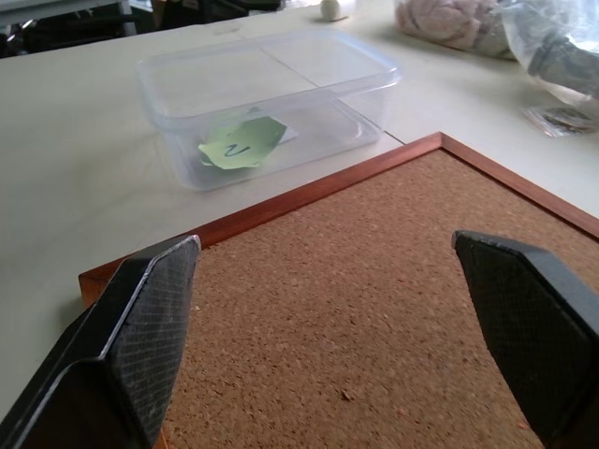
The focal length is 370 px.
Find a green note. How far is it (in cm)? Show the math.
Position in the image: (241, 145)
Endpoints: (200, 156), (283, 135)
Size in pixels = sqrt((283 - 200)^2 + (156 - 135)^2) = 86 px
True size ≈ 6.4 cm
Depth = focal length * true size / size in pixels = 370 * 6.4 / 86 = 27.5 cm
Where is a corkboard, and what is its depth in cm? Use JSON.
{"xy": [335, 337], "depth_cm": 18.0}
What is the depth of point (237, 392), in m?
0.161
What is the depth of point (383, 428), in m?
0.149
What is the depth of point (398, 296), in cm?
19.8
